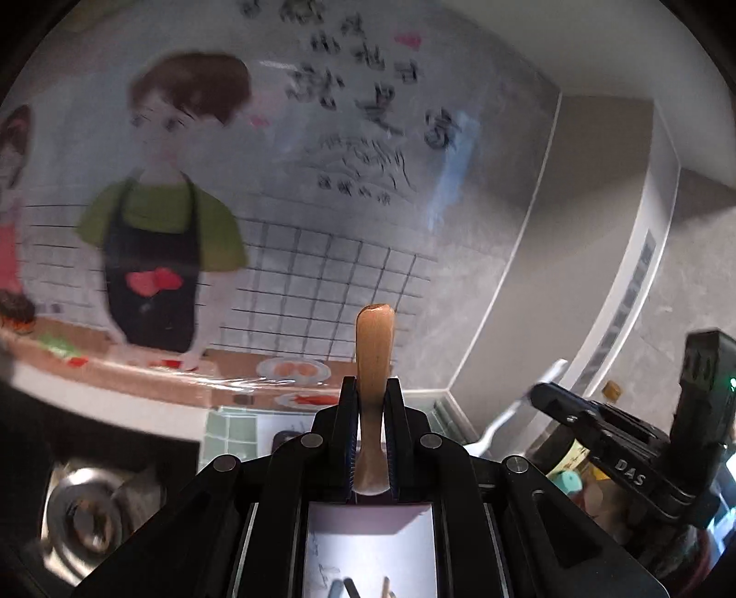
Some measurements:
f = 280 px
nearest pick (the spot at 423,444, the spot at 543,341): spot at 423,444
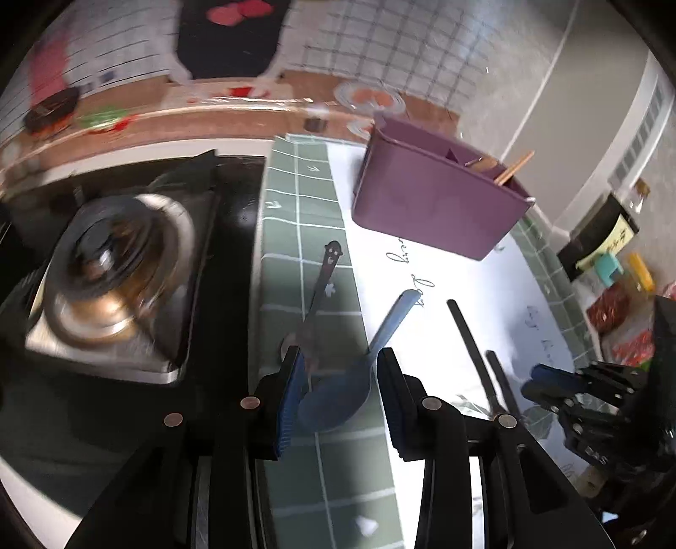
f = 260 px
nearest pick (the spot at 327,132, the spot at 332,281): spot at 332,281
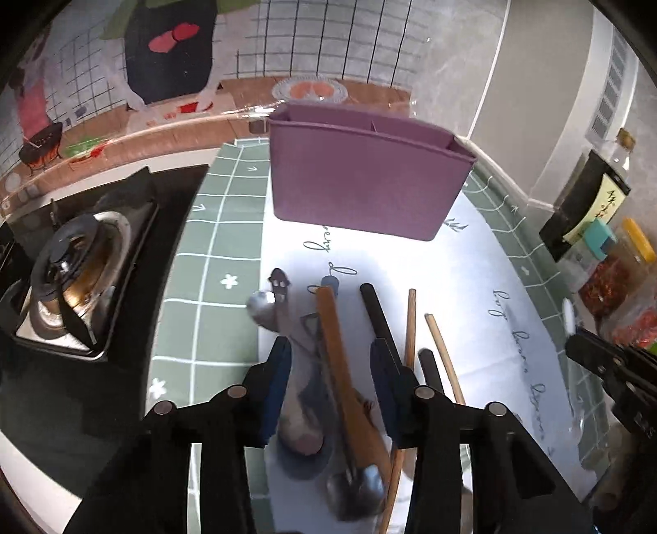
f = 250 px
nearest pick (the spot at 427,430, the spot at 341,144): spot at 427,430
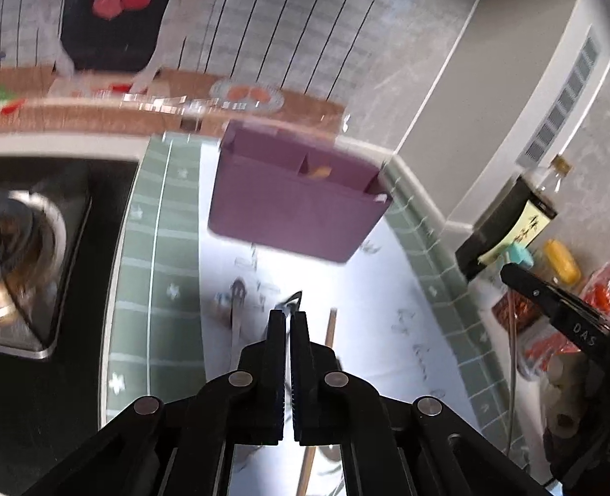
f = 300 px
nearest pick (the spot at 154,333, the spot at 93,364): spot at 93,364
